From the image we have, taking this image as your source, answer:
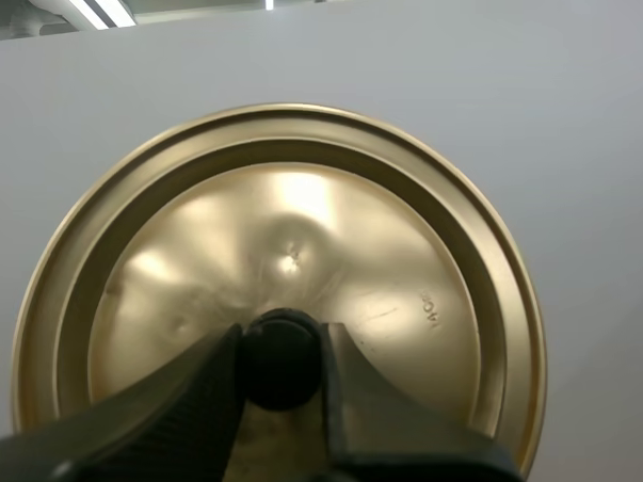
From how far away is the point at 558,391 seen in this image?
0.468 metres

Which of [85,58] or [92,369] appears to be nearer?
[92,369]

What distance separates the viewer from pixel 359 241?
15.4 cm

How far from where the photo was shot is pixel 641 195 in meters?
0.456

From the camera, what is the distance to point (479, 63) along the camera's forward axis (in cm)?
44.6

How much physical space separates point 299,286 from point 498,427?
8.2 centimetres

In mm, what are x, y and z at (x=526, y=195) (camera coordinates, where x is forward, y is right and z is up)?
(442, 221, 49)

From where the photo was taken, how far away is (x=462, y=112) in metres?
0.443

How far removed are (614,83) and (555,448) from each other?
0.418 m

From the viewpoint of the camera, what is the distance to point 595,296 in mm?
461

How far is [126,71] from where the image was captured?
0.449 meters

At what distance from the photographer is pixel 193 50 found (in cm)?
44.9

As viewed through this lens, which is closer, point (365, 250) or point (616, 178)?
point (365, 250)

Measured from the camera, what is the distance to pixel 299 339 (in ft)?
0.386

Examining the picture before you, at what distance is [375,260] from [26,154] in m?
0.461

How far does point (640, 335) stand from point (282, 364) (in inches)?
20.71

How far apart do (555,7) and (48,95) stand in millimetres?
564

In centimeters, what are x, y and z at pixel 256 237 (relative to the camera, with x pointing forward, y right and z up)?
(15.2, -2.4, 0.1)

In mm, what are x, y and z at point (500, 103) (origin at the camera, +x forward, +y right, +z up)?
(442, 194, 149)

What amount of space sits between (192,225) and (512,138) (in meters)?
0.395

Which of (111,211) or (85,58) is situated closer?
(111,211)
